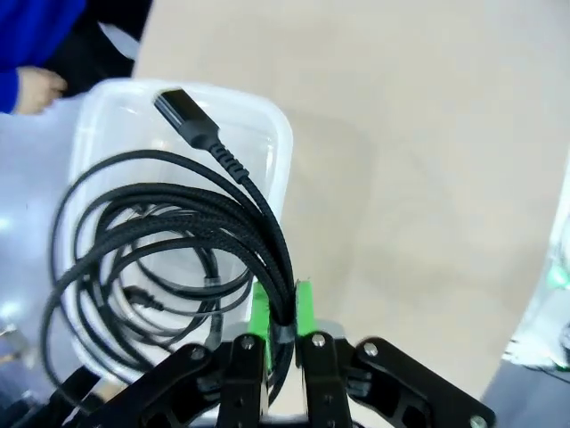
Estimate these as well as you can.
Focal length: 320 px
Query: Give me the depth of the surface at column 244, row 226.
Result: 130mm
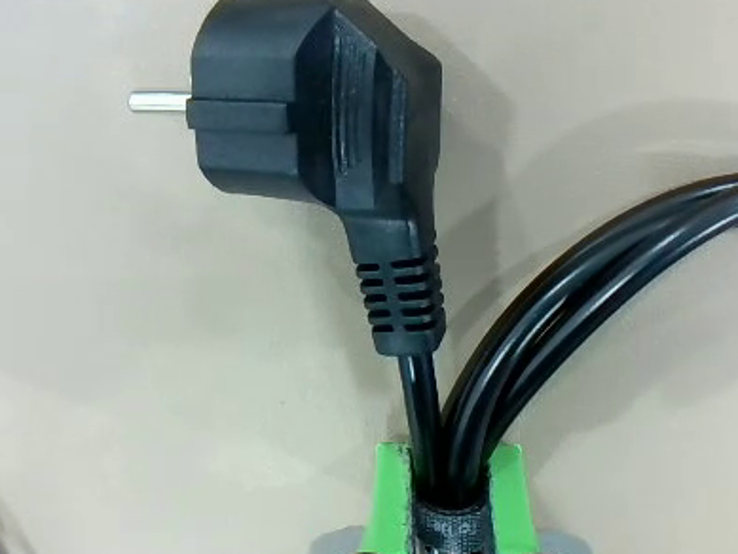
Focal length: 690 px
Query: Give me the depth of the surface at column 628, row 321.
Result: 138mm
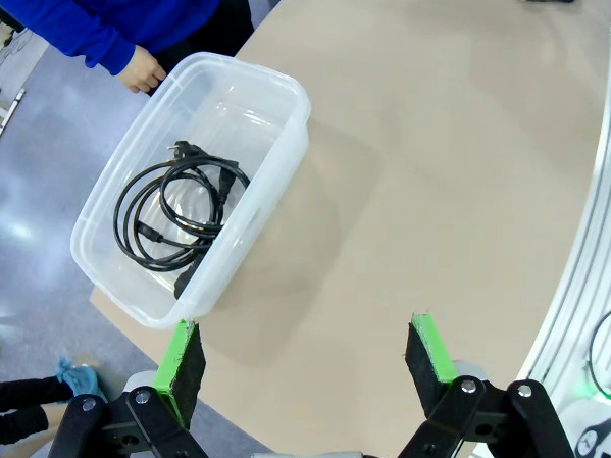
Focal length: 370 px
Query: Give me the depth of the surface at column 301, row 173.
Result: 503mm
